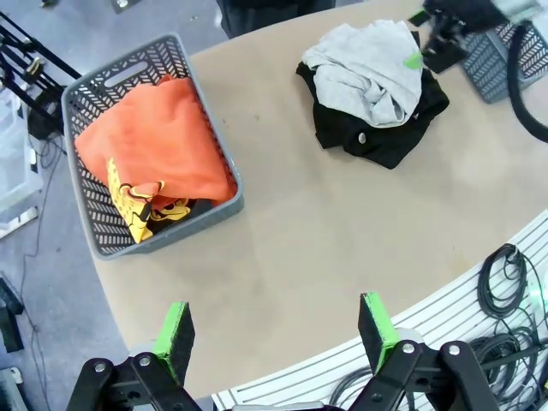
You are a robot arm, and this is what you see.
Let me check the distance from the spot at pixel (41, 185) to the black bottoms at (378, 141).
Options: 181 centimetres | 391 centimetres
181 centimetres
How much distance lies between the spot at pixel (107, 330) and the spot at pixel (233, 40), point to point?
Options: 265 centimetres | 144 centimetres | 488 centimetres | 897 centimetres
144 centimetres
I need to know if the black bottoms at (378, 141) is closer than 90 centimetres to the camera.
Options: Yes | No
Yes
